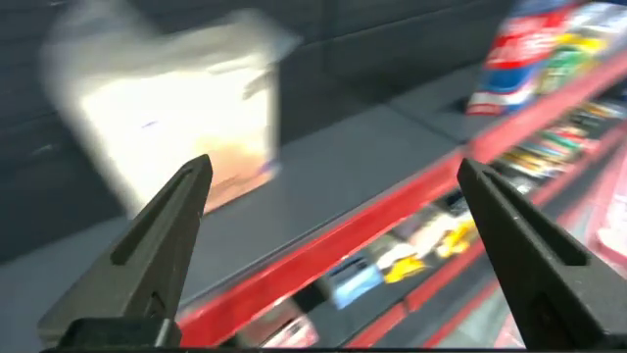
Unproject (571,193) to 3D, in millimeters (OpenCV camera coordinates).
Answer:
(1102, 51, 1390)

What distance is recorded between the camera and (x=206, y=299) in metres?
0.278

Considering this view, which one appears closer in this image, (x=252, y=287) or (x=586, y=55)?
(x=252, y=287)

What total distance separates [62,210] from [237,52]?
277 mm

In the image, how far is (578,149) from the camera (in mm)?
1011

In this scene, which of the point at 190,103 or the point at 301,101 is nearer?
the point at 190,103

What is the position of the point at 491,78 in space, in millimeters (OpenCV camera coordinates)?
(225, -131, 413)

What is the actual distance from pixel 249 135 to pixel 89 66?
0.141 meters

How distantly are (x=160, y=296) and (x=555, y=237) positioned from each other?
112 mm

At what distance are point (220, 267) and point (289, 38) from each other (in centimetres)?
40.4

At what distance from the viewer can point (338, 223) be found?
0.332 metres

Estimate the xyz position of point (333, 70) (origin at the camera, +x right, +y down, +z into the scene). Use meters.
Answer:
(0.036, -0.210, 0.613)

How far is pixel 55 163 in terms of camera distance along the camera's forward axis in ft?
1.442

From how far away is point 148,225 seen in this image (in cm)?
9.7

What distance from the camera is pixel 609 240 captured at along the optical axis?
134.7cm

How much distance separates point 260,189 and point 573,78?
0.540 metres

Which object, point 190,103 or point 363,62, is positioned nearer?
point 190,103

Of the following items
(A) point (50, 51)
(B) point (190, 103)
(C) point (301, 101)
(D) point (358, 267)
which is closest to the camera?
(B) point (190, 103)

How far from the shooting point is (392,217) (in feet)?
1.194

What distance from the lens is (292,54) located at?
0.561 metres

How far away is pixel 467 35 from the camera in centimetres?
71.5

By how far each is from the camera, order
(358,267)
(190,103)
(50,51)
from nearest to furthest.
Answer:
(190,103), (50,51), (358,267)

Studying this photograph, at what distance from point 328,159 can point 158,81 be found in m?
0.213
